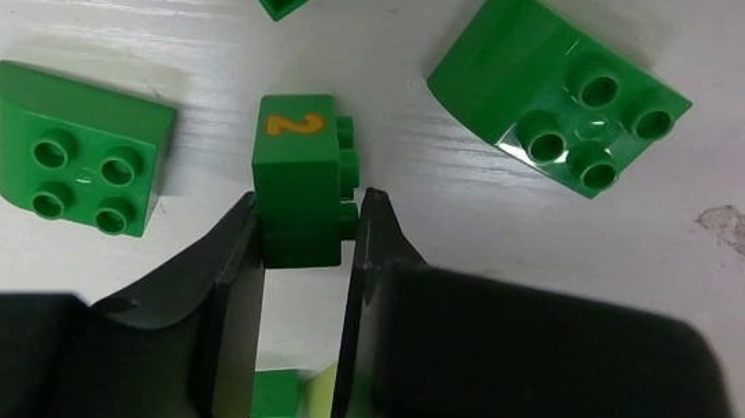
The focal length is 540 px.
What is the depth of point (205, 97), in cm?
14.3
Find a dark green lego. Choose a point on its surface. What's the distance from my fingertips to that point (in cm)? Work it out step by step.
Where the fingertips would meet: at (284, 208), depth ≈ 14.9 cm
Dark green lego: at (78, 148), depth ≈ 12.9 cm
Ahead = object depth - fingertip depth = 12.9 - 14.9 = -2.0 cm
Right of the fingertips ≈ -4.9 cm
Down from the fingertips ≈ -1.6 cm
Distance = √(ahead² + right² + down²) = √((-2.0)² + (-4.9)² + (-1.6)²) = 5.5 cm
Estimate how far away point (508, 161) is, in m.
0.150
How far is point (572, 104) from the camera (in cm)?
11.9
